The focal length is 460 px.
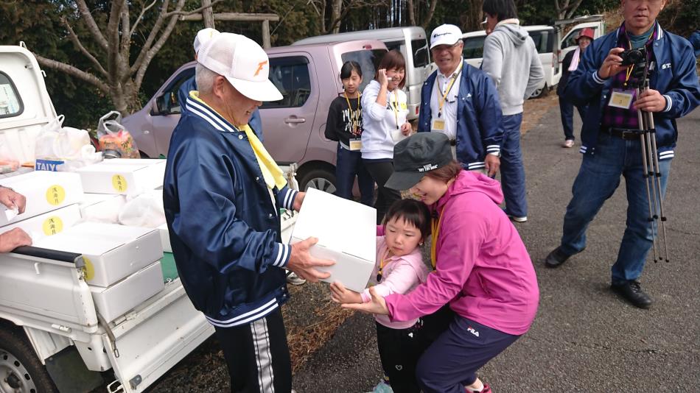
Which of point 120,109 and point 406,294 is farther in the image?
point 120,109

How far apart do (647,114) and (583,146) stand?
49cm

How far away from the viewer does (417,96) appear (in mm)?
8438

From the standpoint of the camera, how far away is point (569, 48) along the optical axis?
14484mm

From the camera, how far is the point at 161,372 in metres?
2.22

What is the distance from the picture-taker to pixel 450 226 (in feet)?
5.93

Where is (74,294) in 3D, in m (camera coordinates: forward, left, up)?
(1.96, 1.18, -0.42)

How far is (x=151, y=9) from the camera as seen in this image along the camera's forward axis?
9.82m

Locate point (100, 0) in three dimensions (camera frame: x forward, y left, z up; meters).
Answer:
(9.43, 5.12, 4.03)

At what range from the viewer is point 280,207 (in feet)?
7.77

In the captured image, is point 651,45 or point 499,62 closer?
point 651,45

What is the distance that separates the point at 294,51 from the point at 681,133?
24.6 feet

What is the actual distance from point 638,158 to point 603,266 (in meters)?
1.10

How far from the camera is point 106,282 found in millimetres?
1989

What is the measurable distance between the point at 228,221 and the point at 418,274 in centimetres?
89

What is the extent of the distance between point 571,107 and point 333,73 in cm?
462

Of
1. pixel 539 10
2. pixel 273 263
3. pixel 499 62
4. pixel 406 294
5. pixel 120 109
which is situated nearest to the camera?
pixel 273 263

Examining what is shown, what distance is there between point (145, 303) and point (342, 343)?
132 centimetres

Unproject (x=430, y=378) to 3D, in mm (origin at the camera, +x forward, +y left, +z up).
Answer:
(1897, -334, -754)

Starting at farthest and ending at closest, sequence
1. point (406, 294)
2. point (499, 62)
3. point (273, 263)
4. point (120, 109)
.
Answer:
point (120, 109), point (499, 62), point (406, 294), point (273, 263)

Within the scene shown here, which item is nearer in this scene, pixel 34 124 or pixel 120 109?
pixel 34 124

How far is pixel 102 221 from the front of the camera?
2797 millimetres

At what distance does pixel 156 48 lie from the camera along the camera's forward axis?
6.43 m
